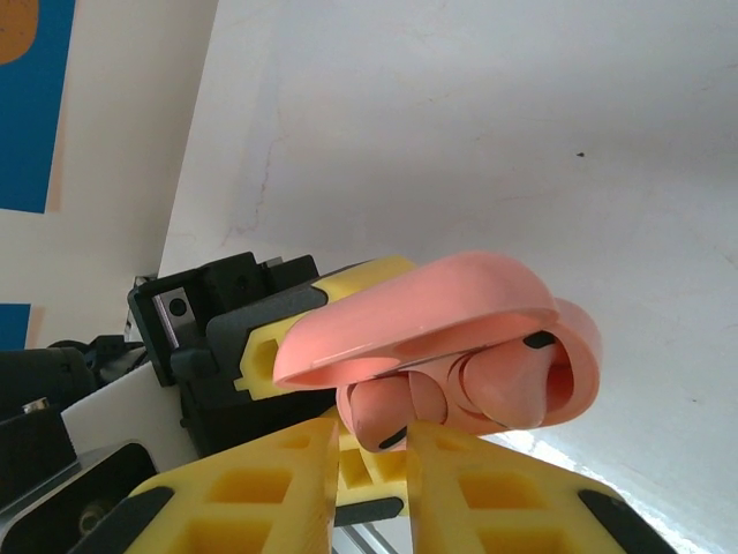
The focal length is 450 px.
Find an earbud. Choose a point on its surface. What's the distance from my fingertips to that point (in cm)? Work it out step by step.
Where the fingertips would meet: at (373, 439), depth ≈ 9.4 cm
Earbud: at (503, 377), depth ≈ 8.2 cm
Ahead = object depth − fingertip depth = 8.2 − 9.4 = -1.2 cm
Right of the fingertips ≈ 2.4 cm
Down from the fingertips ≈ -1.5 cm
Straight-line distance = √(ahead² + right² + down²) = √((-1.2)² + 2.4² + (-1.5)²) = 3.1 cm
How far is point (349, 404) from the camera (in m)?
0.10
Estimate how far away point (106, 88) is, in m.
0.56
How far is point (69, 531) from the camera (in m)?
0.09
